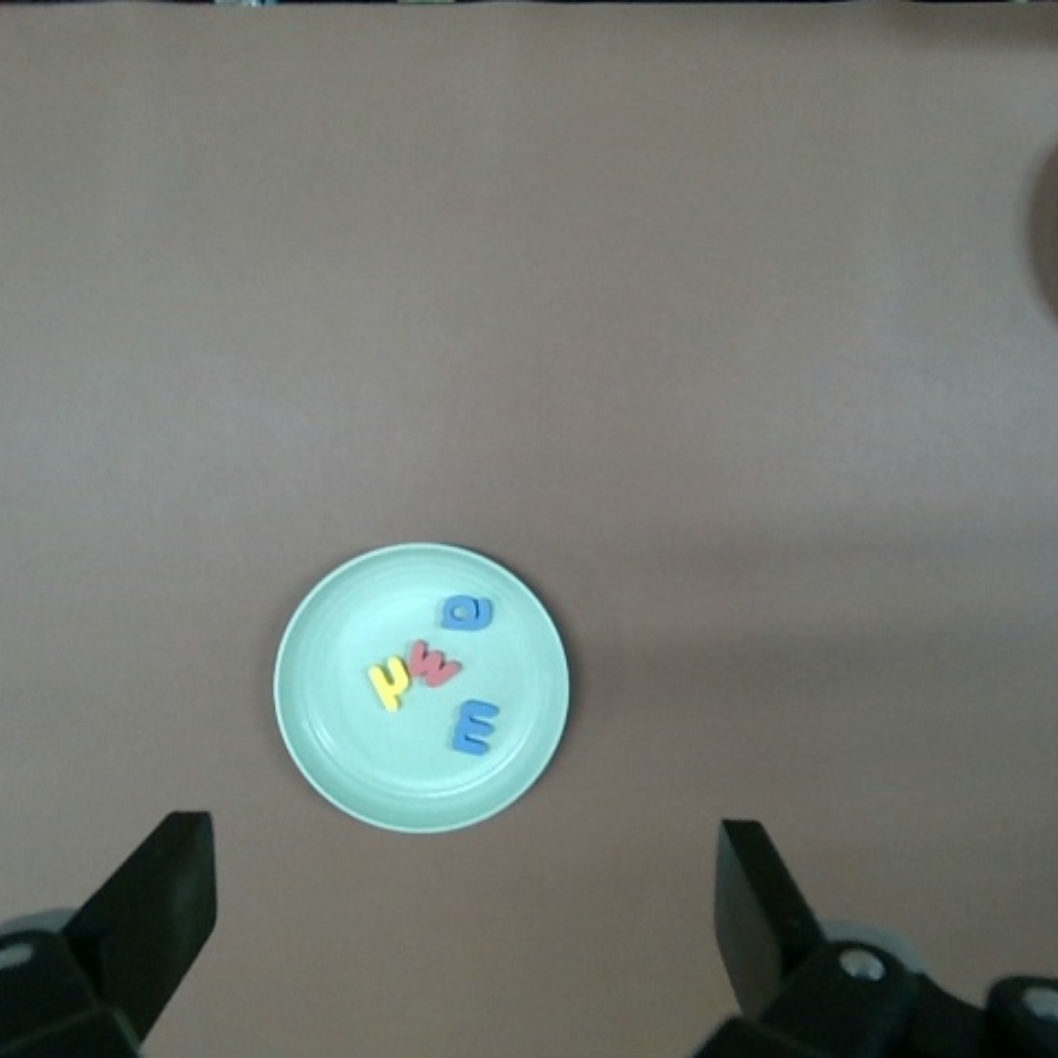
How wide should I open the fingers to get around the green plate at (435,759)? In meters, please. 0.198 meters
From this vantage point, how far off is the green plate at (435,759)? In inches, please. Approximately 23.7 inches.
